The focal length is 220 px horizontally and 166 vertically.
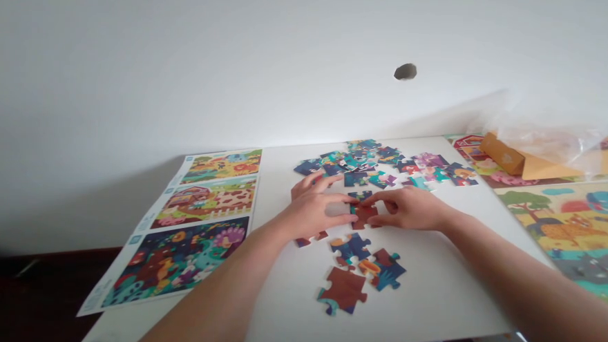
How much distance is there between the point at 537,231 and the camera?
0.255 m

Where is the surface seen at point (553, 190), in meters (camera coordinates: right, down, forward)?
(0.435, 0.051, 0.293)

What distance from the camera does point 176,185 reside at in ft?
1.663

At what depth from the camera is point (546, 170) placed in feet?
0.983

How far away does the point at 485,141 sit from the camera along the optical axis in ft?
1.266

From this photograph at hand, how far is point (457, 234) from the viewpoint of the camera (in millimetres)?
239

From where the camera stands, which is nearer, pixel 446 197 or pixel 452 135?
pixel 446 197

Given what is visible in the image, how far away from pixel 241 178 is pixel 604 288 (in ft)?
1.877

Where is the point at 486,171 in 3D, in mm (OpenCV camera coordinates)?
(358, 5, 358)

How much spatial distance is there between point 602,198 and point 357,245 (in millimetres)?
422

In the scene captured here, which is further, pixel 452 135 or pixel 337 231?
pixel 452 135

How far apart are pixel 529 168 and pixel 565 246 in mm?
164

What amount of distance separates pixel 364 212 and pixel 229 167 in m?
0.323

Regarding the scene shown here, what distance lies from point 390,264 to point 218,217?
286 mm

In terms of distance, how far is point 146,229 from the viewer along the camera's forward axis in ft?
1.400

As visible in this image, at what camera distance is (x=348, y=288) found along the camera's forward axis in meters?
0.278

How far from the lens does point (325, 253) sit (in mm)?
320

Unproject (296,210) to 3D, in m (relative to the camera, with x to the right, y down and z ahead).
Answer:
(-0.006, 0.072, 0.323)

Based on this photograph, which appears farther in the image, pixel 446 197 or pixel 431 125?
pixel 431 125

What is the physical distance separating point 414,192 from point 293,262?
0.207 m

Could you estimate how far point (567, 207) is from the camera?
0.266 metres
